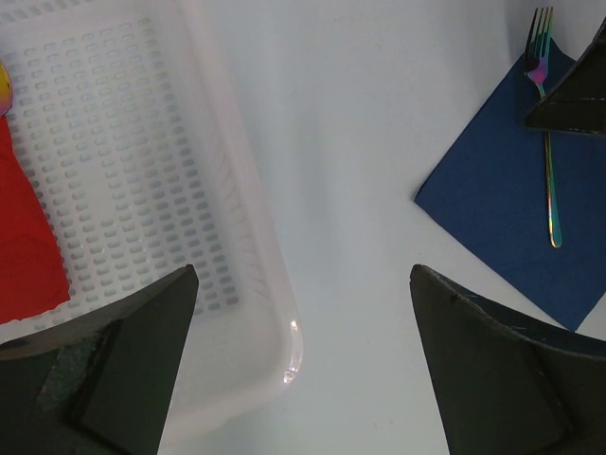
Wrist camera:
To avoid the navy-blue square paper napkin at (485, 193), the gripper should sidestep left.
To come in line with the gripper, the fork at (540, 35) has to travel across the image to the left.
